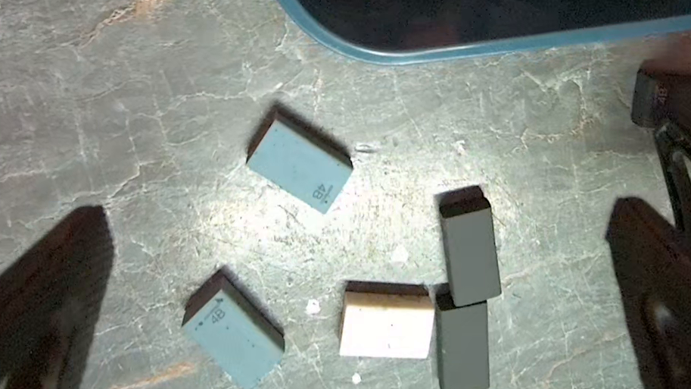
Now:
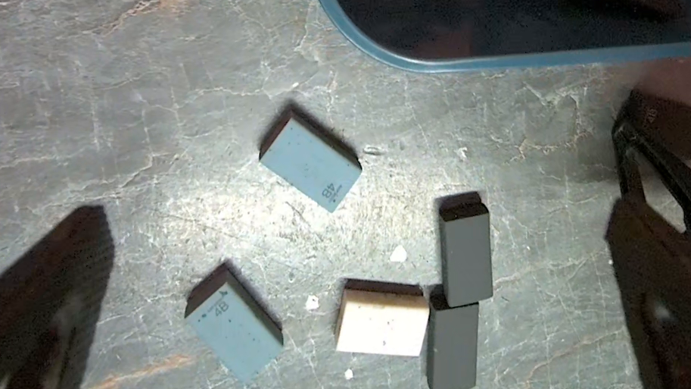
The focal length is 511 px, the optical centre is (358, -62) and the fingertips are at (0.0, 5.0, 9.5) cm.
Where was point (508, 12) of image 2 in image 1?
out of view
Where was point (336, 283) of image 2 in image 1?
[336, 286]
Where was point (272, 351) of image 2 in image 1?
[274, 357]
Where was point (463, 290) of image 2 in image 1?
[469, 288]
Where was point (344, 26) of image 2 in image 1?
[309, 27]
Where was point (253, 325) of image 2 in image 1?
[252, 331]
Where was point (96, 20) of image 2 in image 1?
[73, 31]
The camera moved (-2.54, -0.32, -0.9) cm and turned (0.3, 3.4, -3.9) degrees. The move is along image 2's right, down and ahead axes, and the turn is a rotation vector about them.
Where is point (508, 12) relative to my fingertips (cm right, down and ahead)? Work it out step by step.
Same point in image 1: out of view, so can't triangulate
Estimated depth ≈ 23.5 cm
Right of the camera ≈ 6.9 cm
Down from the camera ≈ 3.2 cm
Offset = (right, down, depth) − fingertips = (6.9, 3.2, 23.5) − (0.0, 5.0, 9.5) = (6.9, -1.8, 14.0) cm
Between the fingers? no
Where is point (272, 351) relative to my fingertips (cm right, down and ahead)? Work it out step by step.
Same point in image 1: (274, 357)
Lens distortion: small
Without the rotation = (274, 357) rotated by (-0.3, -3.4, 3.9) degrees = (213, 359)
Parallax in x = 213 − 272 = -59 px
Pixels from centre = 213 − 358 = -145 px
Depth = (focal length × move right − pixels from centre × move ahead) ÷ parallax = (511 × (-2.54) − (-145) × (-0.9)) ÷ (-59) = (-1297.94 − 130.5) ÷ (-59) = -1428.44 ÷ (-59) = 24.2 cm
Right of the camera ≈ -4.1 cm
Down from the camera ≈ 18.3 cm
Offset = (right, down, depth) − fingertips = (-4.1, 18.3, 24.2) − (0.0, 5.0, 9.5) = (-4.1, 13.3, 14.7) cm
Between the fingers? no
